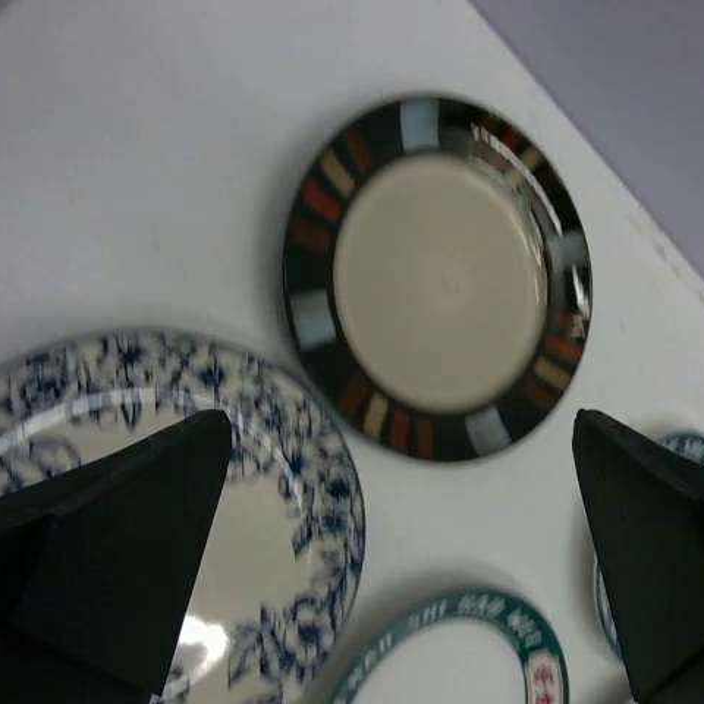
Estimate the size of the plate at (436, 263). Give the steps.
True size ≈ 21.8 cm
Edge pixels: (437, 97), (437, 459)
Size in pixels = 459 - 97 = 362 px
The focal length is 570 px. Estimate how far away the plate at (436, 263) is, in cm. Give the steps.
Distance = focal length · true size / size in pixels = 570 · 21.8 / 362 = 34.3 cm
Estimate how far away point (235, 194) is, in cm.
30.3
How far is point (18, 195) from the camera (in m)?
0.254
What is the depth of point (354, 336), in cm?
33.5
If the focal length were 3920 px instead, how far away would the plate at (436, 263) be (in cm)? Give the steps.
Distance = focal length · true size / size in pixels = 3920 · 21.8 / 362 = 236.1 cm
